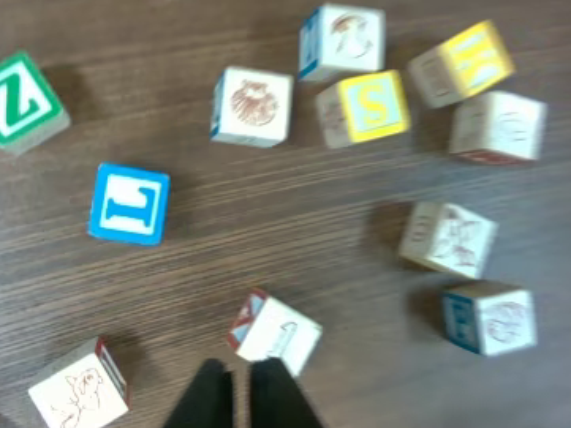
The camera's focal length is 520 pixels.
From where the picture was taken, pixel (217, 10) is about 253 mm away.
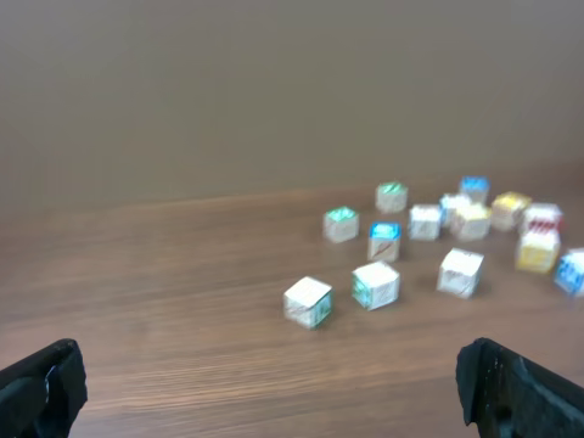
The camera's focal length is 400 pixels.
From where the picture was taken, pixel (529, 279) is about 410 mm away.
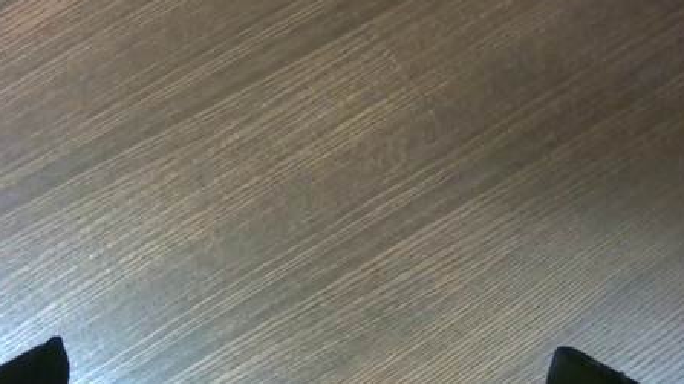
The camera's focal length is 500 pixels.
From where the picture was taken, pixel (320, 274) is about 277 mm away.
